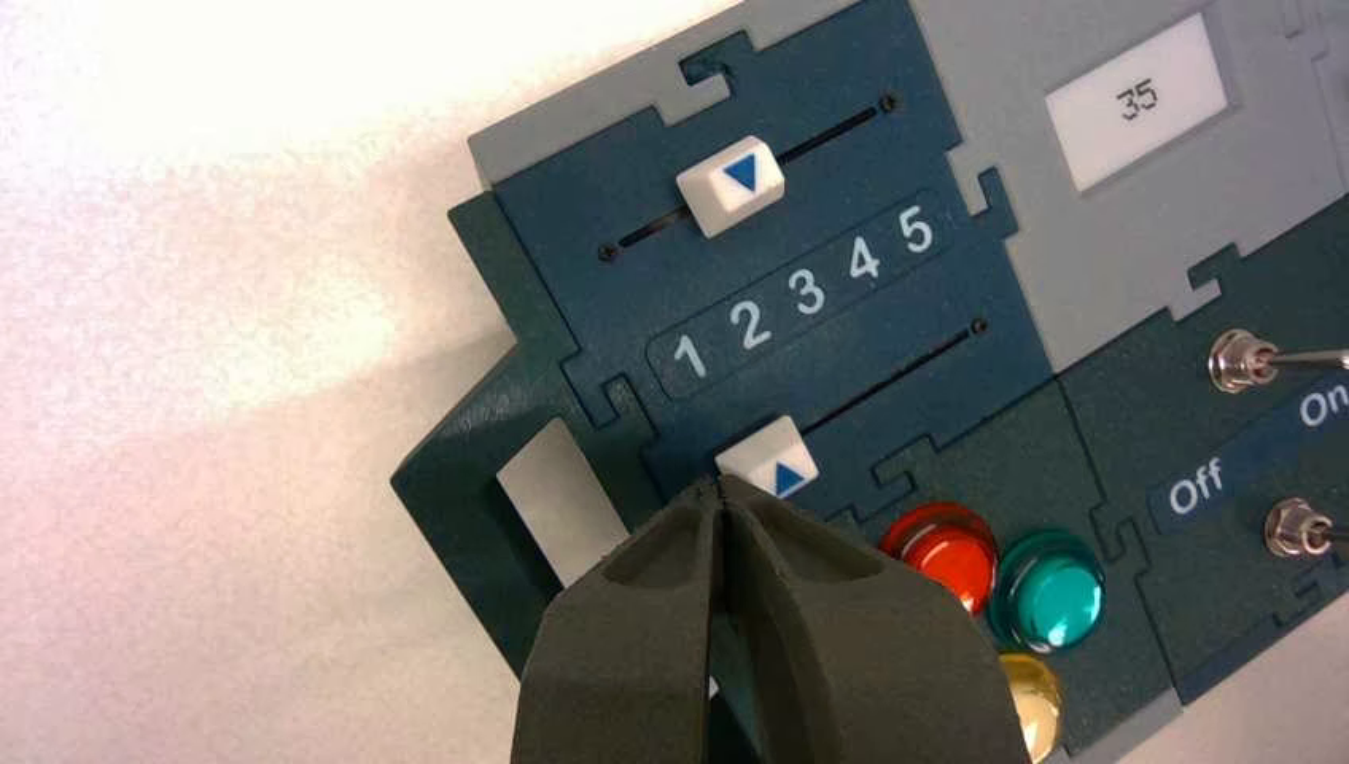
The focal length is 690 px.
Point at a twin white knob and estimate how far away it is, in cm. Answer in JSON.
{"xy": [730, 185], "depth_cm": 13.2}
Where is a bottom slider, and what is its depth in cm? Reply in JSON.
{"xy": [770, 457], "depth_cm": 15.1}
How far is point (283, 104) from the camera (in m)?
0.20
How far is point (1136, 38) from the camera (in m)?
0.17
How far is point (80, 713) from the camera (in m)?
0.21
